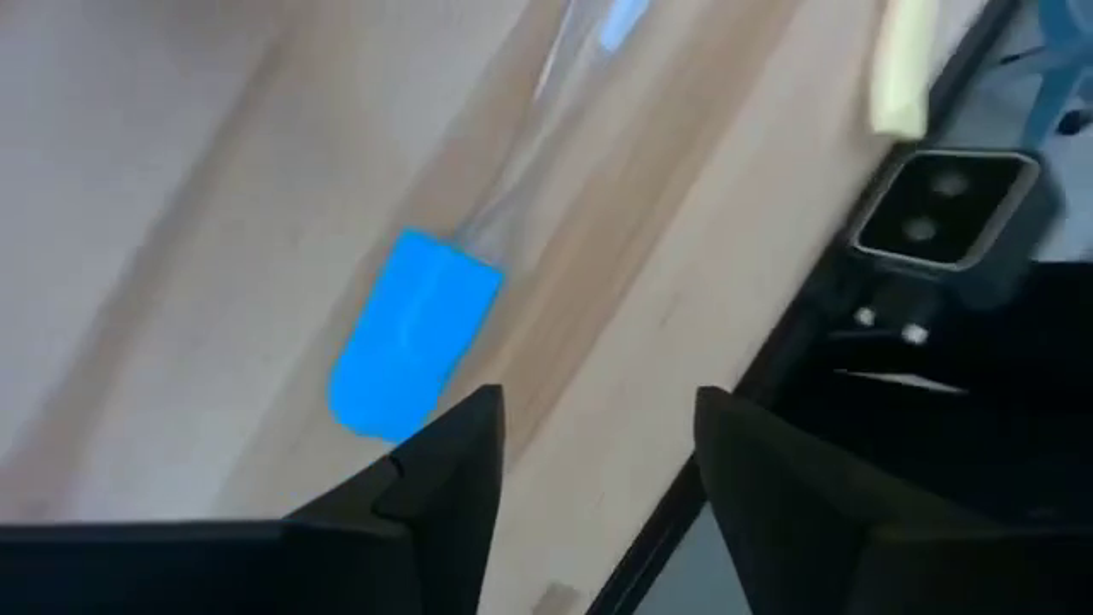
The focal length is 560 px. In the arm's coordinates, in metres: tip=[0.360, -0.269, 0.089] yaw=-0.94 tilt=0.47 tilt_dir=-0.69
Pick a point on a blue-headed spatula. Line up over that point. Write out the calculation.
Blue-headed spatula: pixel (410, 333)
Going straight down, the gripper lands at: (484, 327)
Error right in the image: about -0.022 m
Error up in the image: about 0.000 m
Image right, in the arm's axes = (cos(yaw), sin(yaw)) = (cos(-0.94), sin(-0.94)) = (0.590, -0.808)
Image up, in the arm's axes = (-sin(yaw), cos(yaw)) = (0.808, 0.590)
Move = error right * image right + error up * image up = -0.022 * (0.590, -0.808) + 0.000 * (0.808, 0.590) = (-0.013, 0.018) m
New position = tip + move = (0.360, -0.269) + (-0.013, 0.018) = (0.347, -0.251) m
Length of the move = sqrt((-0.013)^2 + 0.018^2) = 0.022 m
Lined up before moving (within 0.02 m)? 0.022 >= 0.02, so no
